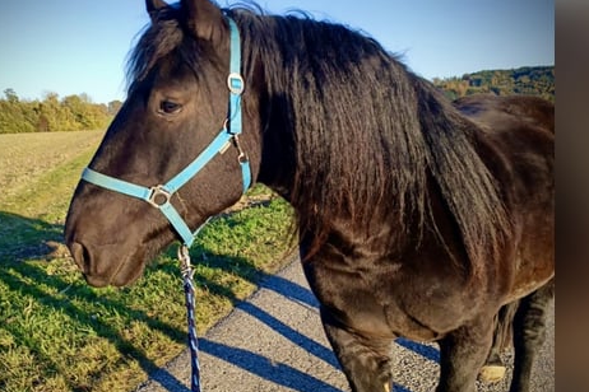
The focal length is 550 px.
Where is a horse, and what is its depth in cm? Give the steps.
Location: (356, 206)
Edge pixels: (142, 33), (529, 379)
Size in the image = √((529 - 142)² + (379 - 33)²) = 519 px
True size ≈ 150.0 cm
Depth = focal length × true size / size in the image = 550 × 150.0 / 519 = 159.0 cm
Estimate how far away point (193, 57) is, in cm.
147.7
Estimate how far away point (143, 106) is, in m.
1.48
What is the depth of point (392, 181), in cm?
159.1
